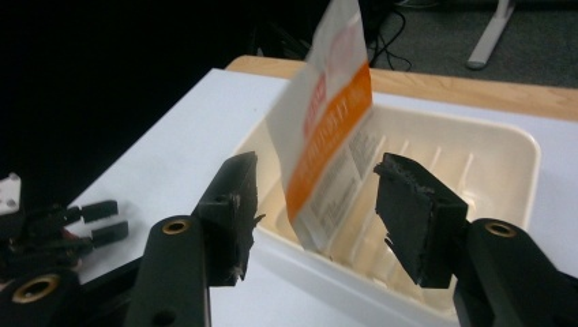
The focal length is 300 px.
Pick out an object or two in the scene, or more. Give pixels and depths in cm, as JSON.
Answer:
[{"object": "tray", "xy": [525, 146], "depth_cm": 22.0}]

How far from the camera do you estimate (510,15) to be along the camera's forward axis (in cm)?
145.8

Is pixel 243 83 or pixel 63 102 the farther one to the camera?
pixel 63 102

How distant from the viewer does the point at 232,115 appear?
1.630 ft

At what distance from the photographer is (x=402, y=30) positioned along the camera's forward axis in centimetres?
168.5

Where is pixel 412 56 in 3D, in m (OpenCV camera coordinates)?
(0.640, -0.551, 1.524)

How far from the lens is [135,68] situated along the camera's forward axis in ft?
2.65

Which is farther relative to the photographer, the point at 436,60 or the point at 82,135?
the point at 436,60

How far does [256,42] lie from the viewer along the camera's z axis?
60.18 inches

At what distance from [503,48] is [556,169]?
1409mm

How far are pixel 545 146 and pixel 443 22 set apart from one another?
5.373 feet

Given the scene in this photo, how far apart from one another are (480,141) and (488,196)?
0.180ft

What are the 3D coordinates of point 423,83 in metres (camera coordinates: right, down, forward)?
(0.202, -0.119, 0.443)

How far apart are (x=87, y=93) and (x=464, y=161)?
2.646ft

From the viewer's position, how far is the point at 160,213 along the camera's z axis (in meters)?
0.40

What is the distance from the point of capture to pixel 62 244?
32.0cm

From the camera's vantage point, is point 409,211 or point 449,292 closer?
point 409,211

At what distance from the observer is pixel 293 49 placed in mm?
1582
